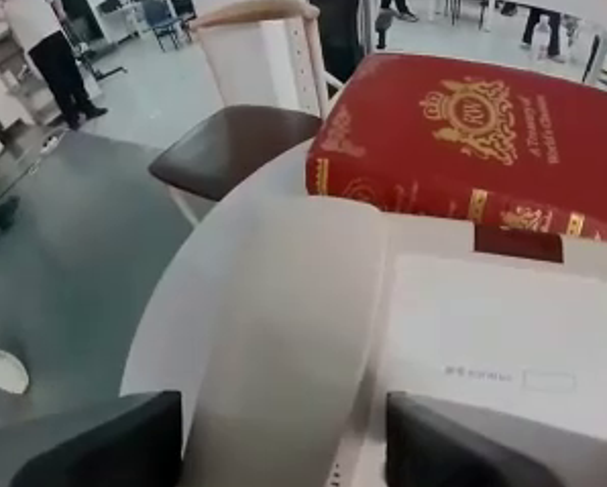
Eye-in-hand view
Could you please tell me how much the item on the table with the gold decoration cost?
I can't tell its price from the photo.
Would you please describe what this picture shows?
A gripper is held over a round white table with a red, gold-decorated book-like item and a pale box-like object on it, with a chair and people's legs in the room beyond.
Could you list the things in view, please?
Red book-like item, pale box-like object, round table, chairs, people, floor, gripper fingers.
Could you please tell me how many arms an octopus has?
An octopus has eight arms.
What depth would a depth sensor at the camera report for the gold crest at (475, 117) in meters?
0.200
